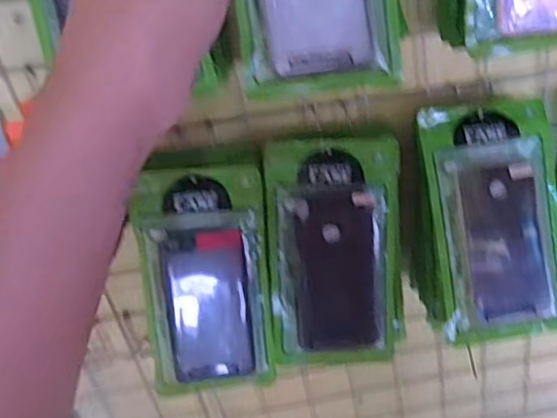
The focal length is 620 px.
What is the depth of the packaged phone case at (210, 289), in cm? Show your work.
Edges: (192, 165), (214, 387)
Actual size ≈ 20.0 cm
Size in the image = sqrt((214 - 192)^2 + (387 - 165)^2) = 223 px
Depth = focal length * actual size / size in the image = 620 * 20.0 / 223 = 55.6 cm
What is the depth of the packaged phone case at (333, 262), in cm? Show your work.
Edges: (329, 136), (342, 362)
Actual size ≈ 20.8 cm
Size in the image = sqrt((342 - 329)^2 + (362 - 136)^2) = 226 px
Depth = focal length * actual size / size in the image = 620 * 20.8 / 226 = 57.1 cm
